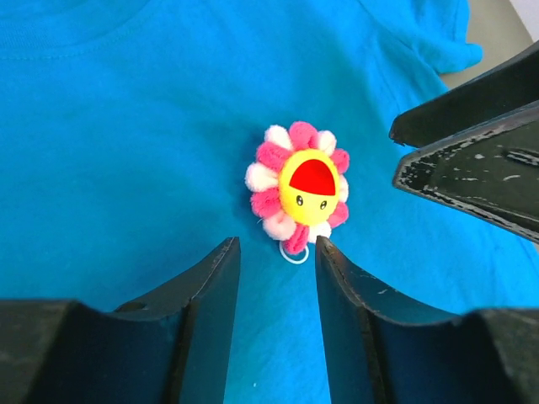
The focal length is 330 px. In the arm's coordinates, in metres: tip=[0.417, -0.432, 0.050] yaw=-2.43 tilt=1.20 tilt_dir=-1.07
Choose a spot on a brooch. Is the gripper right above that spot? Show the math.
Brooch: at (299, 189)
Spot straight below the gripper: (254, 250)
Offset right in the image ≈ 0.015 m
Offset up in the image ≈ 0.029 m
Image right, in the arm's axes = (cos(yaw), sin(yaw)) = (cos(-2.43), sin(-2.43)) = (-0.757, -0.653)
Image up, in the arm's axes = (-sin(yaw), cos(yaw)) = (0.653, -0.757)
Move = offset right * image right + offset up * image up = 0.015 * (-0.757, -0.653) + 0.029 * (0.653, -0.757) = (0.008, -0.032) m
Target = tip + move = (0.417, -0.432) + (0.008, -0.032) = (0.425, -0.464) m
Length of the move = sqrt(0.008^2 + (-0.032)^2) = 0.033 m
Lined up (within 0.02 m)? 0.033 >= 0.02, so no
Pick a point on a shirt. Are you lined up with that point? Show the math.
Shirt: at (127, 151)
Spot straight below the gripper: (254, 250)
Offset right in the image ≈ -0.066 m
Offset up in the image ≈ 0.040 m
Image right, in the arm's axes = (cos(yaw), sin(yaw)) = (cos(-2.43), sin(-2.43)) = (-0.757, -0.653)
Image up, in the arm's axes = (-sin(yaw), cos(yaw)) = (0.653, -0.757)
Move = offset right * image right + offset up * image up = -0.066 * (-0.757, -0.653) + 0.040 * (0.653, -0.757) = (0.076, 0.013) m
Target = tip + move = (0.417, -0.432) + (0.076, 0.013) = (0.493, -0.419) m
Length of the move = sqrt(0.076^2 + 0.013^2) = 0.077 m
Lined up (within 0.02 m)? 0.077 >= 0.02, so no
